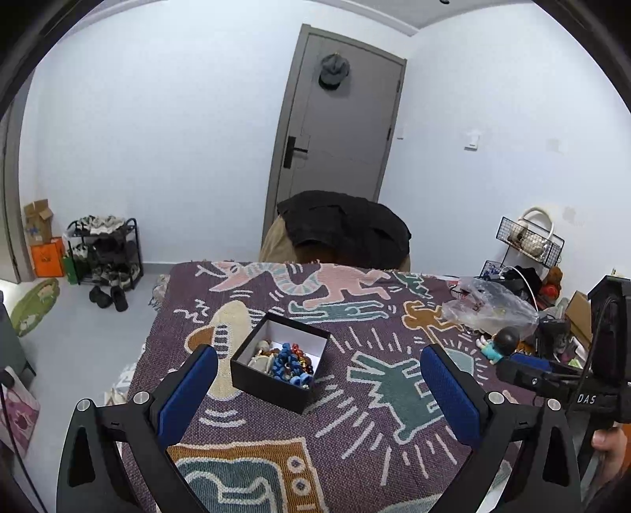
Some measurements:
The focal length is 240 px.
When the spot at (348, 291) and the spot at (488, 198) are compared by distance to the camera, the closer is the spot at (348, 291).
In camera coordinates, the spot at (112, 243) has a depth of 129 cm.
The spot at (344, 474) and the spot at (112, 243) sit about 193 cm from each other.
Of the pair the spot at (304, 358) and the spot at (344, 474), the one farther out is the spot at (304, 358).
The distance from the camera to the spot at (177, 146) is 130 cm.
